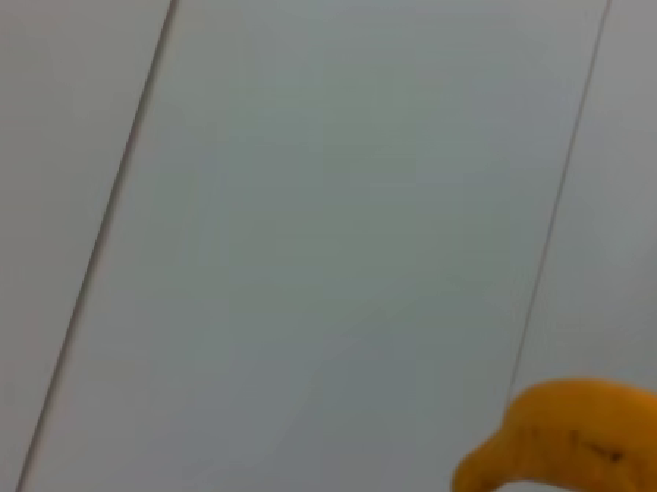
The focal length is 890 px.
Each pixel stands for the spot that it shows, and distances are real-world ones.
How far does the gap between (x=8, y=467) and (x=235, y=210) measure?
0.15m

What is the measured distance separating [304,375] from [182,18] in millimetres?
193

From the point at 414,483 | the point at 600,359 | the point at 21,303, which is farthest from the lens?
the point at 600,359

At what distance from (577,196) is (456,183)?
162 millimetres

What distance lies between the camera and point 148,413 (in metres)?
0.39

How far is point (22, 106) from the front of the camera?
32.8cm

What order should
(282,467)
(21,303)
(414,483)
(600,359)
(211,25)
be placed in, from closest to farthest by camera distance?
(21,303) < (211,25) < (282,467) < (414,483) < (600,359)

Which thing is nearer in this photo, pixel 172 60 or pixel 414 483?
pixel 172 60

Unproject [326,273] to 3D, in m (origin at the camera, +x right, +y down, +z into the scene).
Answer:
(-0.001, 0.014, 0.469)

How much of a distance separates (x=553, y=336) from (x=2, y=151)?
1.520 feet

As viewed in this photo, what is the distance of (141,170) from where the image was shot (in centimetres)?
37.2

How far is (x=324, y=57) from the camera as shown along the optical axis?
44.8 centimetres

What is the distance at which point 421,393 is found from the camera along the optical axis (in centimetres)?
55.2

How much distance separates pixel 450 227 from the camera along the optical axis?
1.812 ft

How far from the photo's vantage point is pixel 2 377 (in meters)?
0.34

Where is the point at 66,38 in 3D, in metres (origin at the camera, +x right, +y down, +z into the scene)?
(-0.099, -0.079, 0.338)

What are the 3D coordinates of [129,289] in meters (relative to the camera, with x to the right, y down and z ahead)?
(-0.084, 0.018, 0.375)

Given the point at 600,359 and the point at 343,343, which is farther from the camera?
the point at 600,359

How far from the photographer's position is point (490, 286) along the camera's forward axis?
59.6cm

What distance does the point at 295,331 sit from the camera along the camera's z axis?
0.46m

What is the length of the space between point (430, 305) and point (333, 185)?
12.1cm

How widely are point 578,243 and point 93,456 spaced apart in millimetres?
435

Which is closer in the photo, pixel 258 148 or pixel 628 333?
pixel 258 148
